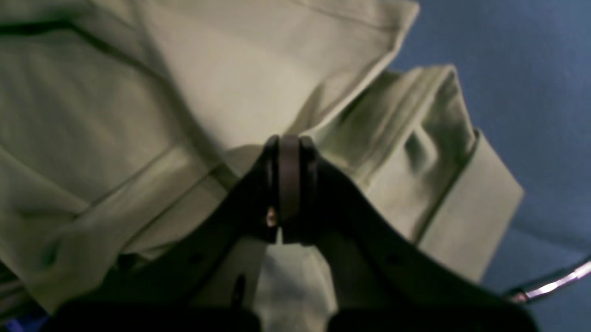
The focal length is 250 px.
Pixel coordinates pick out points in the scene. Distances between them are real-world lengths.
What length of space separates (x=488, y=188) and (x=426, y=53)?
9.1 cm

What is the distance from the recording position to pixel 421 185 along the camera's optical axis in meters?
0.156

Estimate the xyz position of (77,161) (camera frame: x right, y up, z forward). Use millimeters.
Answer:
(-151, 4, 174)

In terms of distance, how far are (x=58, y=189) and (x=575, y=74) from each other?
0.347 metres

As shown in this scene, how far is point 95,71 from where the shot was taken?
0.176m

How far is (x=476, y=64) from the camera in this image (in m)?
0.158

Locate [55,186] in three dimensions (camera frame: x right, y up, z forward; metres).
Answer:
(-0.170, -0.014, 0.177)

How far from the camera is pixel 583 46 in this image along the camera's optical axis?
15.2 centimetres

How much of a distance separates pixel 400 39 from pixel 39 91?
0.819 ft

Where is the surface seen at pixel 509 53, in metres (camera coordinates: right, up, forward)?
(0.133, 0.070, 0.156)

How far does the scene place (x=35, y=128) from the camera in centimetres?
17.8

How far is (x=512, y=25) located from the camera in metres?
0.156

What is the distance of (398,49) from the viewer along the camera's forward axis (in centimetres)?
15.7

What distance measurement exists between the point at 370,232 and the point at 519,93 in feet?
0.532

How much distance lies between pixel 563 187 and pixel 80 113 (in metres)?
0.318

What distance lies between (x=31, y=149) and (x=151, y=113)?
0.093 m

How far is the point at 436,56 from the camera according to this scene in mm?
160

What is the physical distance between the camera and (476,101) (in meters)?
0.157
